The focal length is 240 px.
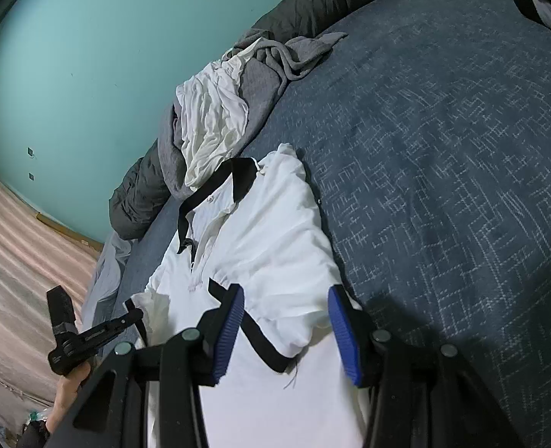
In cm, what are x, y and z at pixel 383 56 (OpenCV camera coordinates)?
(14.8, -23.8, 24.5)

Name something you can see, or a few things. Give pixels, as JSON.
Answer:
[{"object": "teal wall", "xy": [76, 64]}]

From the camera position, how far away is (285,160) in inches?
10.17

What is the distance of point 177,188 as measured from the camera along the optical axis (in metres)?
0.58

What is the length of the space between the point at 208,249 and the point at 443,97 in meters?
0.34

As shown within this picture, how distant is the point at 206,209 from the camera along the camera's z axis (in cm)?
45.4

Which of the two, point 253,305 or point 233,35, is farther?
point 233,35

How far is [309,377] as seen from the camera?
12.5 cm

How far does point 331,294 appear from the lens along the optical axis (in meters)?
0.11

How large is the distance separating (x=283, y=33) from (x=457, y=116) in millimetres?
583

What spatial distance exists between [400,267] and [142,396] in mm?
142

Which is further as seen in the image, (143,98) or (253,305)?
(143,98)

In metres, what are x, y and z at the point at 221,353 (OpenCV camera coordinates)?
(-0.021, 0.048, 0.077)

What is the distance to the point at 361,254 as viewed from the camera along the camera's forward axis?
15.1 cm

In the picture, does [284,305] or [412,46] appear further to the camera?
[412,46]

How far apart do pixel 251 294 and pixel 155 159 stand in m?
0.81

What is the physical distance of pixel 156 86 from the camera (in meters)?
0.89

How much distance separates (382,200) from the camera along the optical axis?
6.21 inches
